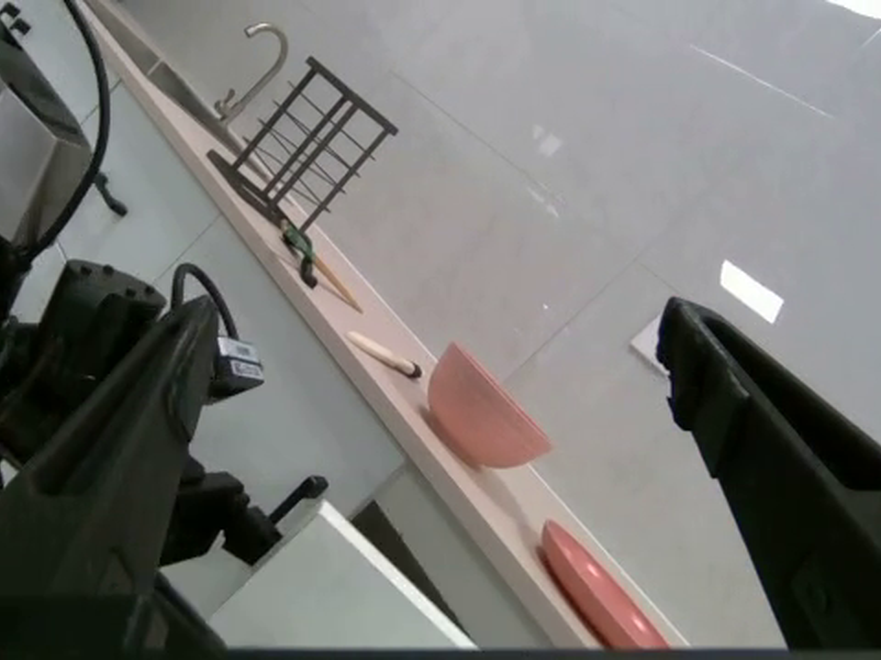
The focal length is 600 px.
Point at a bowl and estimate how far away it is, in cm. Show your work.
Location: (487, 420)
Edges: (431, 372), (523, 464)
Span in the image = sqrt((523 - 431)**2 + (464 - 372)**2) = 130 px
Actual span ~ 13.3 cm
Depth = focal length * actual span / span in the image = 600 * 13.3 / 130 = 61.4 cm
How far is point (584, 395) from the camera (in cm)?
108.5
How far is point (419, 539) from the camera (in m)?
0.501
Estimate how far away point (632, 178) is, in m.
1.173
